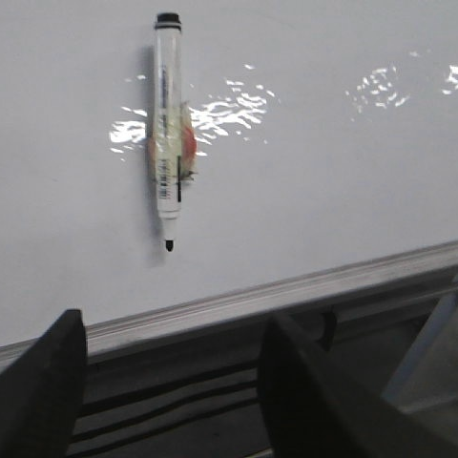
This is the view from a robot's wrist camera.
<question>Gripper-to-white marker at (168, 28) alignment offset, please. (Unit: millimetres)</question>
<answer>0mm left, then 74mm up</answer>
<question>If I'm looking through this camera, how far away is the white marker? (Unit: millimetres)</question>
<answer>263mm</answer>
